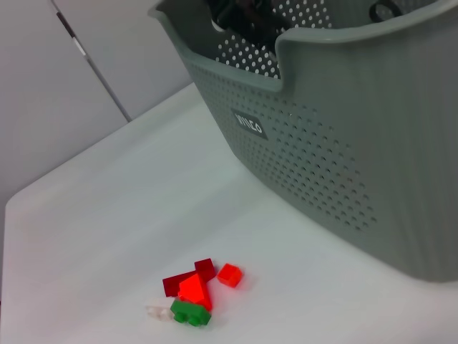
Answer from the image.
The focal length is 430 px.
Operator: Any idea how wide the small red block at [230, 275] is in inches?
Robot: 0.8 in
